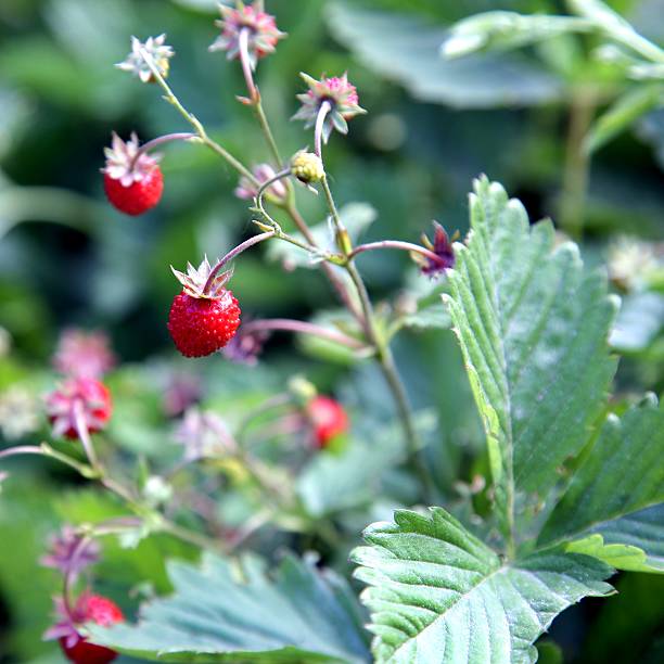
nearest pick (the strawberry calyx @ (204, 280), the thin plant stem @ (385, 361)): the strawberry calyx
viewer distance to the large strawberry leaf @ (527, 343): 23.0 cm
object width the red strawberry @ (203, 313): 1.0 cm
